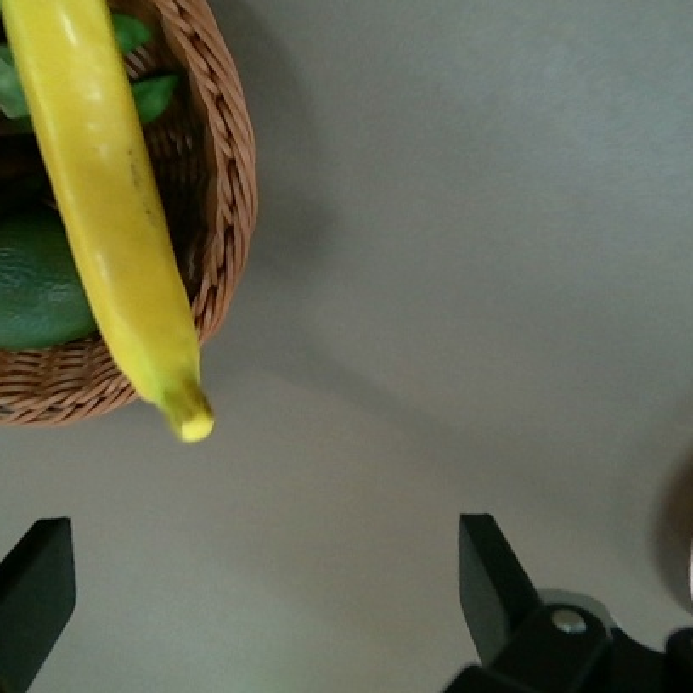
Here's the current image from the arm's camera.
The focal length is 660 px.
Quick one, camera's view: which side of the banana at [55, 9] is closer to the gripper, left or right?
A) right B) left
A
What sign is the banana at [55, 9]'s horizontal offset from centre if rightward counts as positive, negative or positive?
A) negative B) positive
A
